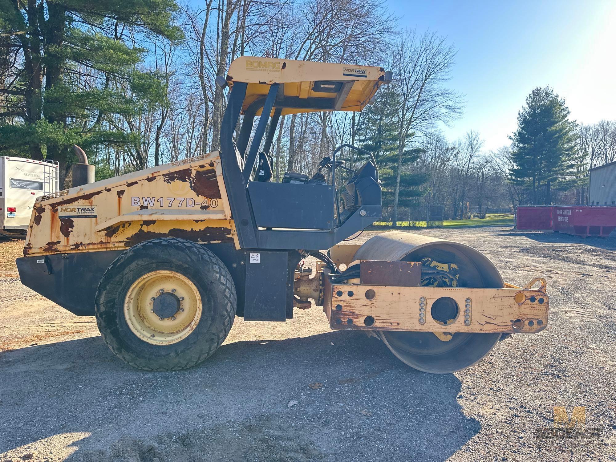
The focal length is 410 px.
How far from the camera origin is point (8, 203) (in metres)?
13.1

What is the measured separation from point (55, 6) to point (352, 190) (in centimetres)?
1574

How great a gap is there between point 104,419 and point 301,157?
2957 centimetres

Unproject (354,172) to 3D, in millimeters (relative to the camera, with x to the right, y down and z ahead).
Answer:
(518, -651, 4508)

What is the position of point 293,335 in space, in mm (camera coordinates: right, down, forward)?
(-188, 1316, 5098)

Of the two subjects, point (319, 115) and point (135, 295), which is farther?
point (319, 115)

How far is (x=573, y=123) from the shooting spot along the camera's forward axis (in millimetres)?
40625

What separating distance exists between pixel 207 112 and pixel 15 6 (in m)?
9.04

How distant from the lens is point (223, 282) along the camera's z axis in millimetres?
3762

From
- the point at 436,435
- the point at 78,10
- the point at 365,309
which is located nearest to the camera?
the point at 436,435

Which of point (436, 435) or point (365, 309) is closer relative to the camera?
point (436, 435)

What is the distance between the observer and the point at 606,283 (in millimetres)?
8875

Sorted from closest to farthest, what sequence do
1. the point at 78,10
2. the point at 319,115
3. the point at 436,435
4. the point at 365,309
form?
the point at 436,435
the point at 365,309
the point at 78,10
the point at 319,115

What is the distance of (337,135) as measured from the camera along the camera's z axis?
3303cm

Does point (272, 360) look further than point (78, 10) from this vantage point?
No

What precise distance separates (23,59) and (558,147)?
42783mm

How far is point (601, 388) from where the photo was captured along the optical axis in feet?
12.2

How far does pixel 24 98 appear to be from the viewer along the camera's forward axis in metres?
15.4

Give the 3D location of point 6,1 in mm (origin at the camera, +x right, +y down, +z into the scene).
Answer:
(-9856, -7499, 13281)

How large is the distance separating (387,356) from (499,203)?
73.1 m

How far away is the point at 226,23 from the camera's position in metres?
16.3

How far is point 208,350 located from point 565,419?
3.00 metres

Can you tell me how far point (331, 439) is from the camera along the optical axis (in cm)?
282
